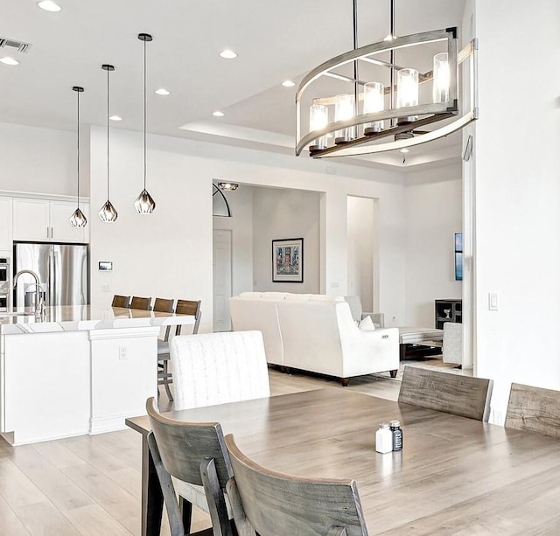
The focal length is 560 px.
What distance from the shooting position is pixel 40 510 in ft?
9.44

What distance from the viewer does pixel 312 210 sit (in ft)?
34.1

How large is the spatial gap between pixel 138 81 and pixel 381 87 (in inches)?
158

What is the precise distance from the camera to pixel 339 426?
198 cm

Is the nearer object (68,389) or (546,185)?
(546,185)

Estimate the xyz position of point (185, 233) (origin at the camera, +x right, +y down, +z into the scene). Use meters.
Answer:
(-1.35, -0.50, 8.05)

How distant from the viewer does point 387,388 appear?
5926 millimetres

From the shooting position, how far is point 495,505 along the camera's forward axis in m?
1.28

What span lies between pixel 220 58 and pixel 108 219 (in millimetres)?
1828

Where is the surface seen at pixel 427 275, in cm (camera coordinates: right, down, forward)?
(275, 15, 1050)

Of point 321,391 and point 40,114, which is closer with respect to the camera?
point 321,391

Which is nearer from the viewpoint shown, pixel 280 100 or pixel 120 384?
pixel 120 384

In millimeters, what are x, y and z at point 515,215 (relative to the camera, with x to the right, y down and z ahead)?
(1445, -322, 3449)

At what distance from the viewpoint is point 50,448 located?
3926mm

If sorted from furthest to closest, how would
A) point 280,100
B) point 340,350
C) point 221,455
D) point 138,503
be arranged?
point 280,100 > point 340,350 > point 138,503 > point 221,455

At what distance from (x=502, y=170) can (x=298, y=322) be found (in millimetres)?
3215

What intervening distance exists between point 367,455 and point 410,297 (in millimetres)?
9405

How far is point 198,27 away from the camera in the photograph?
4.37 meters

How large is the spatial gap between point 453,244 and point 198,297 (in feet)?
15.5

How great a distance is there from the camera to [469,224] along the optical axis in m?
4.39

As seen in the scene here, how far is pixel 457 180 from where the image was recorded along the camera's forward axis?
396 inches

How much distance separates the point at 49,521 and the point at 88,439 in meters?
1.45

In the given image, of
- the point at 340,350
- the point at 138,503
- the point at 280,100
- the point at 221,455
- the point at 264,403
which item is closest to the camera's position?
the point at 221,455
